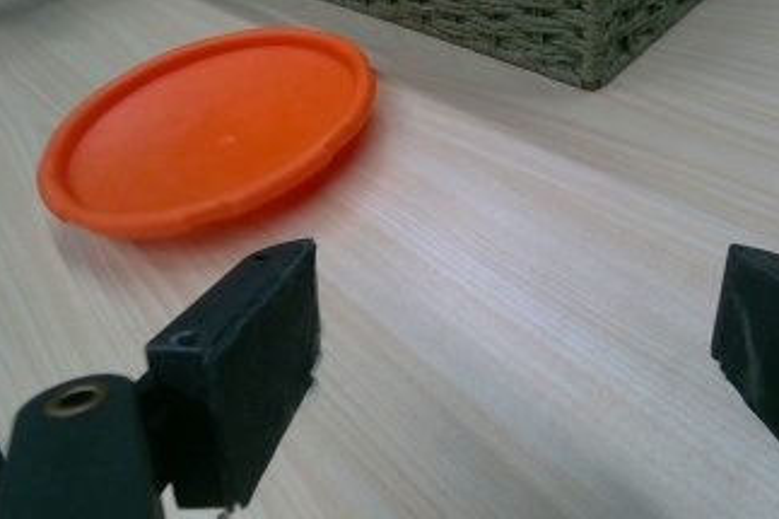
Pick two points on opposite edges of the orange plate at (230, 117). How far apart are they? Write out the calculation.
Actual size ≈ 14.4 cm
Edges: (43, 192), (371, 72)
Size in pixels = √((371 − 43)² + (192 − 72)²) = 349 px
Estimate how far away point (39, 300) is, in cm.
20.4
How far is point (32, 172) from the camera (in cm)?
26.6
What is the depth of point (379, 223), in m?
0.204
